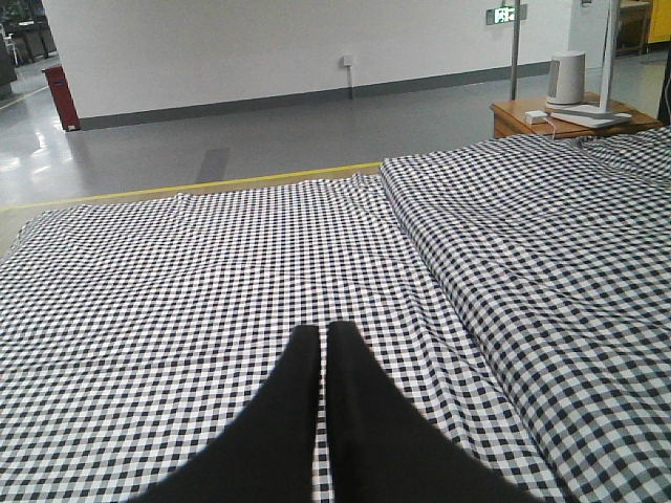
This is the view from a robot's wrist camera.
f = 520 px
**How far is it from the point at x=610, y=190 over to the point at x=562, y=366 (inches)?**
21.4

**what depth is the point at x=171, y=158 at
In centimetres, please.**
366.1

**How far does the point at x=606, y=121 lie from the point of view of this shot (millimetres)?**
1655

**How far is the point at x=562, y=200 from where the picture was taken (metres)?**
1.022

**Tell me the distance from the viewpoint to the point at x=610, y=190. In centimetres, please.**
102.5

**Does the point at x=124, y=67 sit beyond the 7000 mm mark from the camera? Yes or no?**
no

